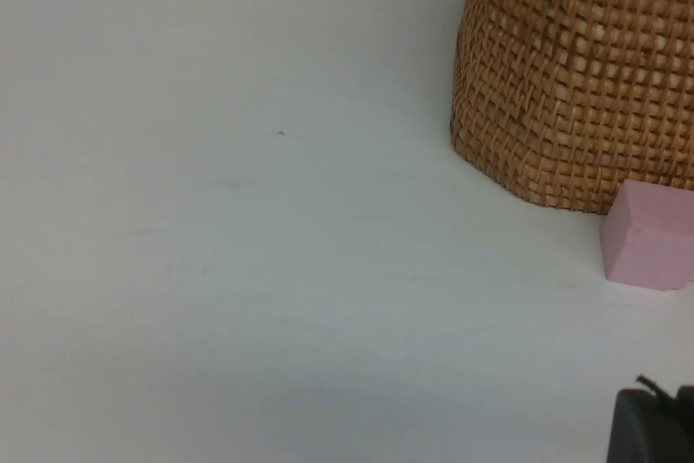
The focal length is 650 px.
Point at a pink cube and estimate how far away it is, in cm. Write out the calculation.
Position in the image: (654, 231)
Endpoints: (646, 287), (665, 187)
Apparent size = √((665 - 646)² + (287 - 187)²) = 102 px
Actual size ≈ 4.8 cm
Depth = focal length × actual size / apparent size = 650 × 4.8 / 102 = 30.6 cm
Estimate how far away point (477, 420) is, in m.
0.237
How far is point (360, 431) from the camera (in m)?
0.227
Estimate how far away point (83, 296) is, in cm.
25.2
